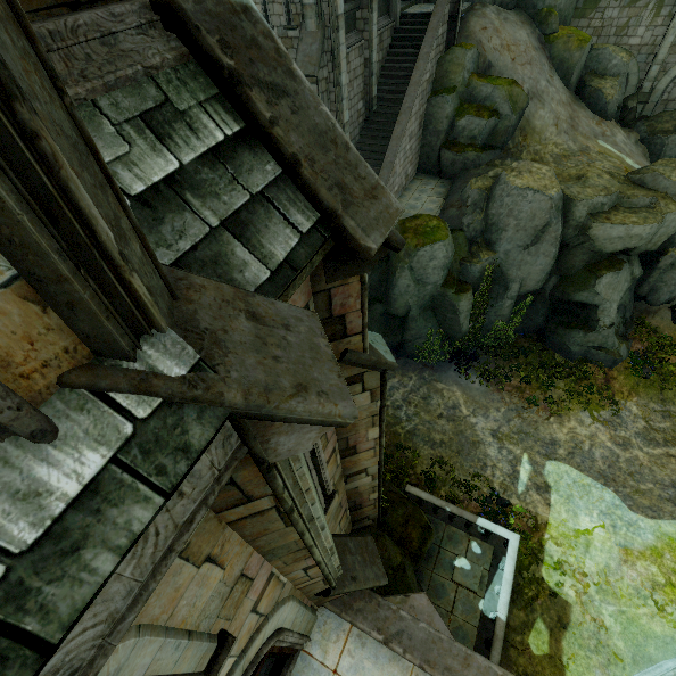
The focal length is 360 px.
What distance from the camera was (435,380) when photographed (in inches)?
726

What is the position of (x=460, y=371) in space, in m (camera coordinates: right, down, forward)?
(6.10, 1.66, 18.38)

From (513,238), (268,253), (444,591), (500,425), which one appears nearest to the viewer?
(268,253)

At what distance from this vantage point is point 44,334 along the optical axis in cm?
117

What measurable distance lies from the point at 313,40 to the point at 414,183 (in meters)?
8.36

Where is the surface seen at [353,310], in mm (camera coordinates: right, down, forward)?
(182, -342, 4426)

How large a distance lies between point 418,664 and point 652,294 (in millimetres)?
19174

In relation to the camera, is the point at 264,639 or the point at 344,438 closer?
the point at 264,639

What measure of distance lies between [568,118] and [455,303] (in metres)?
11.8

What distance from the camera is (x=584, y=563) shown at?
42.2 ft

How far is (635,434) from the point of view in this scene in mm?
16038

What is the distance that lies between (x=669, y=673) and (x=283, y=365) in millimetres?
15255

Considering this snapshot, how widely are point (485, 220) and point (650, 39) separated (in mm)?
15834

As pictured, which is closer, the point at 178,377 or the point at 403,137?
the point at 178,377

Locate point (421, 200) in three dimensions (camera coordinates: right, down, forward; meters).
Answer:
(4.09, -6.75, 17.88)

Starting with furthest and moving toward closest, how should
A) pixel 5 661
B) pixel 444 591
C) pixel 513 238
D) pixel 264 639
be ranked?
pixel 513 238
pixel 444 591
pixel 264 639
pixel 5 661

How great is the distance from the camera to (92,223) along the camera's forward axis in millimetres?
1140

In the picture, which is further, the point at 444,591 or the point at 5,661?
the point at 444,591

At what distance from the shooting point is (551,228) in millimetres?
14848

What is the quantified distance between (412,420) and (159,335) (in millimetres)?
16304

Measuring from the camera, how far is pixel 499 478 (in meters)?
15.0

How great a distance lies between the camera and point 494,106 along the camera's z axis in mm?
17543

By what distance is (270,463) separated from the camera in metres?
2.34
